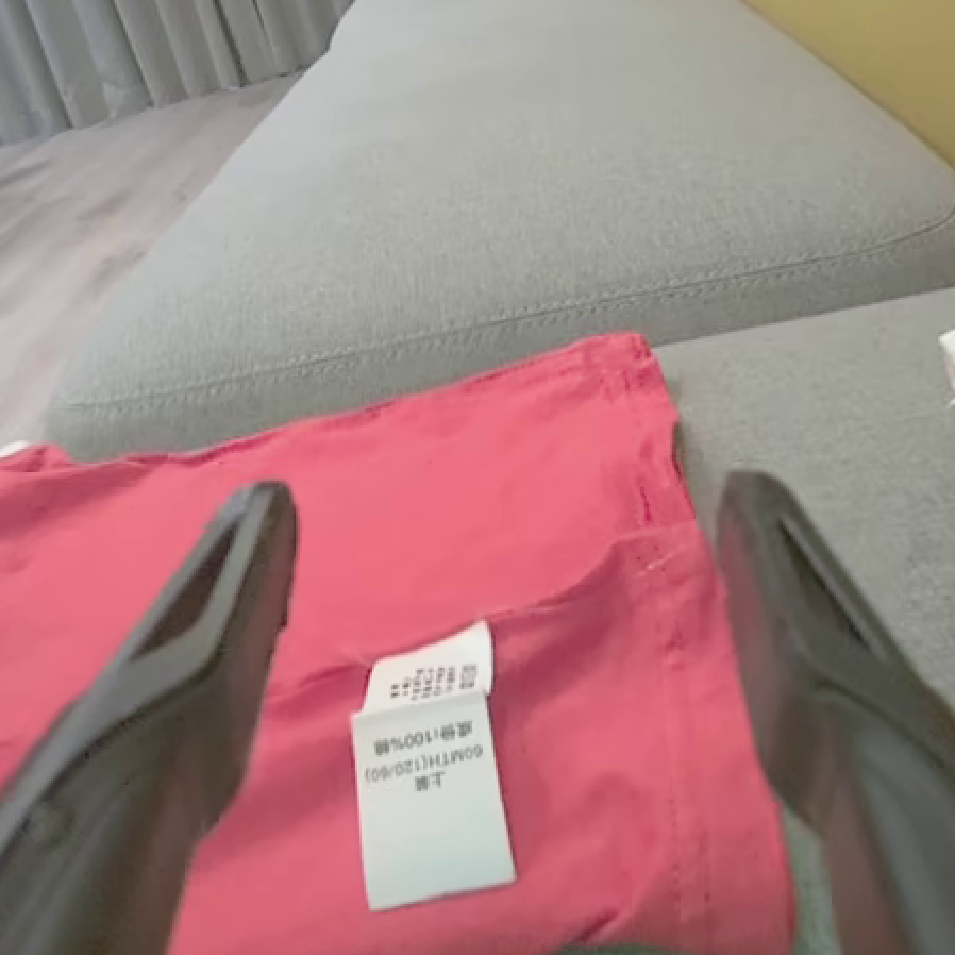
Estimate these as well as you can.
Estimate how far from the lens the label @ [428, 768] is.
approx. 19.2 centimetres

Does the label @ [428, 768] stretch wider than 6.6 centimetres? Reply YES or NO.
NO

